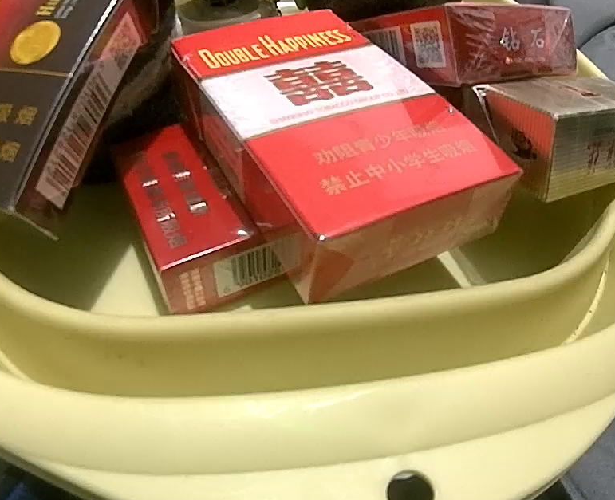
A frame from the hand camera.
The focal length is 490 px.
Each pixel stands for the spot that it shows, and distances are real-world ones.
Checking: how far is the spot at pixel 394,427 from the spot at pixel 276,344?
31 millimeters
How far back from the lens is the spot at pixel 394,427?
75 millimeters
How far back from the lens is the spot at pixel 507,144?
127 millimeters
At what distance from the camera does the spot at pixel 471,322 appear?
102 millimeters
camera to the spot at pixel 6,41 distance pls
105 millimeters
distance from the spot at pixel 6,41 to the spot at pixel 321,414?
120 millimeters
